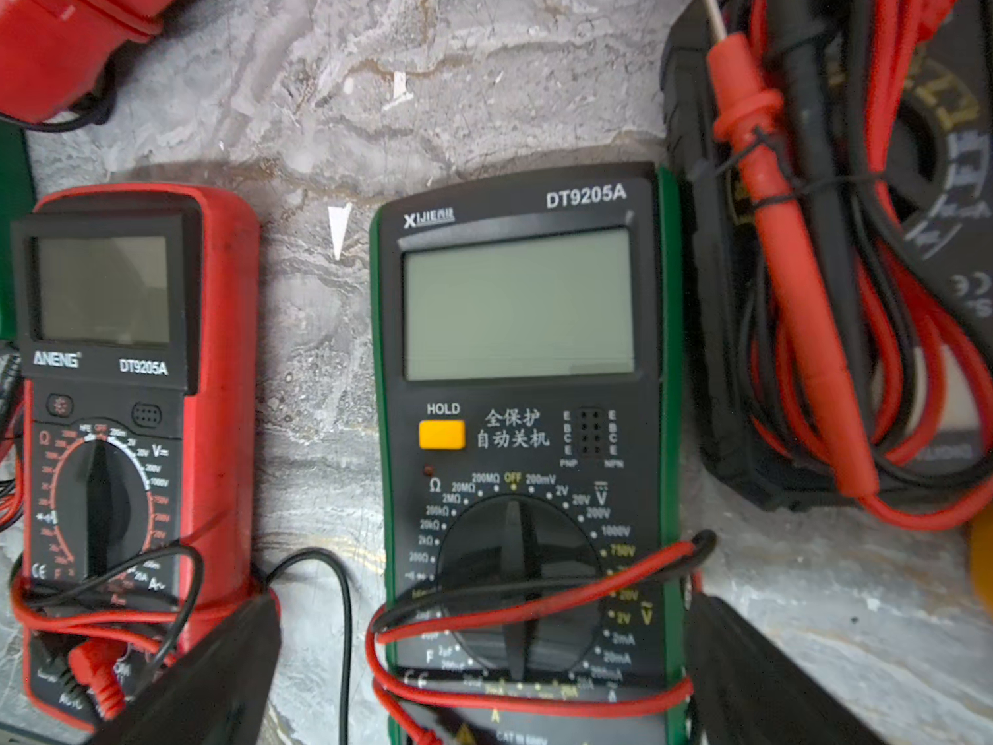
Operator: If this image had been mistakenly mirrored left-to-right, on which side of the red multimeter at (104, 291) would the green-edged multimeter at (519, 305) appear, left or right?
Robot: left
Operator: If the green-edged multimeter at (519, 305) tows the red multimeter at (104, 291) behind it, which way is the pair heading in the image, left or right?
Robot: right
